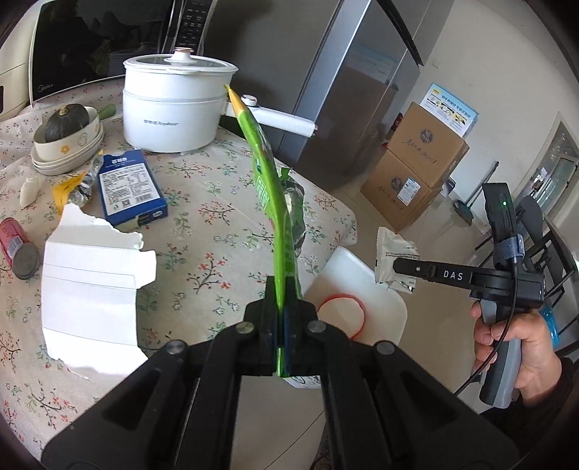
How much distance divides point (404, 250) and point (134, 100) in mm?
470

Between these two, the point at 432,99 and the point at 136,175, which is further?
the point at 432,99

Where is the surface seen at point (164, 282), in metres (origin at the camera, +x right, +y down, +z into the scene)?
(-0.132, 0.062, 0.223)

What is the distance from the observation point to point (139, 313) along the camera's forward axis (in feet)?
0.618

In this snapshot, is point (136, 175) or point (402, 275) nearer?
point (402, 275)

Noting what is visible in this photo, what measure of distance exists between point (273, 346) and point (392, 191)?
114.5 cm

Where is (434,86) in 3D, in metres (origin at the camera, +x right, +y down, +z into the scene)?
(0.732, -0.669, 0.703)

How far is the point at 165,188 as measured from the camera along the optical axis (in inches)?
12.59

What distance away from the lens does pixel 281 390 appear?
0.430 m

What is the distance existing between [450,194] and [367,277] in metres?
2.499

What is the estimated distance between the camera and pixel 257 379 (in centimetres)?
43.3

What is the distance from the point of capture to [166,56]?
328 millimetres

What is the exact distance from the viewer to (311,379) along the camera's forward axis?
34.3 cm

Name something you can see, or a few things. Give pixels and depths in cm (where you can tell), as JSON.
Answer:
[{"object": "squash", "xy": [64, 133]}, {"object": "white electric pot", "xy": [174, 104], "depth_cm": 29.8}, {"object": "red can", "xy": [18, 245]}, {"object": "yellow wrapper", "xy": [63, 189]}, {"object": "torn white box", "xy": [91, 289]}, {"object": "green snack bag", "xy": [274, 202], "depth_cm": 11.2}]

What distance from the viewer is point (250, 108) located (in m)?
0.404

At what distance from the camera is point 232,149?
0.463m

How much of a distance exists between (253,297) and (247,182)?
22.2 cm

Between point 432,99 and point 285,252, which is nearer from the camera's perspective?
point 285,252
